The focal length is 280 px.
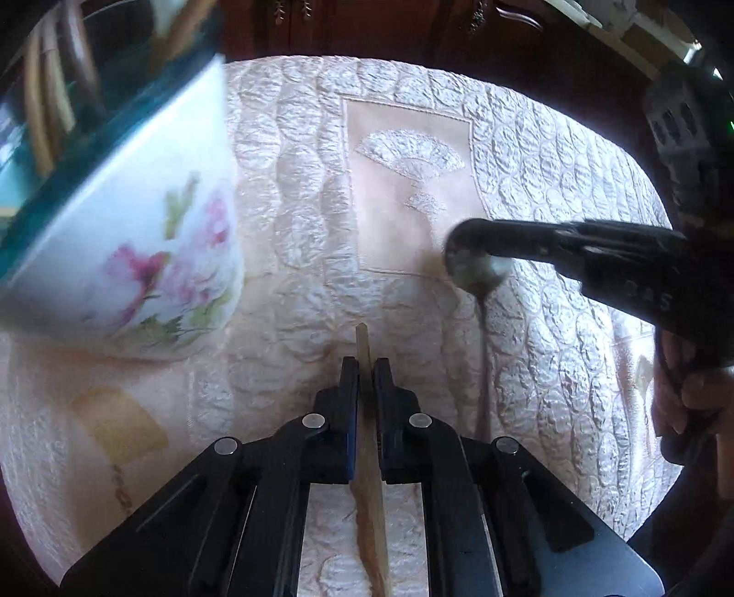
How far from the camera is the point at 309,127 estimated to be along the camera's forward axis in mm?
161

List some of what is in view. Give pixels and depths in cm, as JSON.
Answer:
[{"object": "spoon", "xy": [477, 276], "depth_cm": 15.2}, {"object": "wooden chopstick", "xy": [363, 345], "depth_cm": 13.0}]

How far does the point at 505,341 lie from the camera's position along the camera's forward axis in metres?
0.14

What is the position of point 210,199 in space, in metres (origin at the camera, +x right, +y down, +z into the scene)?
(-0.043, -0.028, 0.067)

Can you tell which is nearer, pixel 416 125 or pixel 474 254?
pixel 474 254

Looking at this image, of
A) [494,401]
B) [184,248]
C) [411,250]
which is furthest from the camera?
[411,250]

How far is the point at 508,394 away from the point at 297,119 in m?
0.21

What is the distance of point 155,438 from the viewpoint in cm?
9.7

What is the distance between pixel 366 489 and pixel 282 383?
62 mm

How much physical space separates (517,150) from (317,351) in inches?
8.73

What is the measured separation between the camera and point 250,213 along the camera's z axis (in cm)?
15.0

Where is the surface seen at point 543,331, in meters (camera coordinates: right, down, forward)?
(0.113, 0.019, 0.150)

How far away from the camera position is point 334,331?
0.13 m

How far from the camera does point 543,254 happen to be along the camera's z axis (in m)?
0.11

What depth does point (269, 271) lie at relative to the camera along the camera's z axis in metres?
0.14

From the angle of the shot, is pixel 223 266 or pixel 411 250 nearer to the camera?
pixel 223 266

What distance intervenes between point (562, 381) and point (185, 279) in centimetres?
20.0

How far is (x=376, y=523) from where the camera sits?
10.0cm
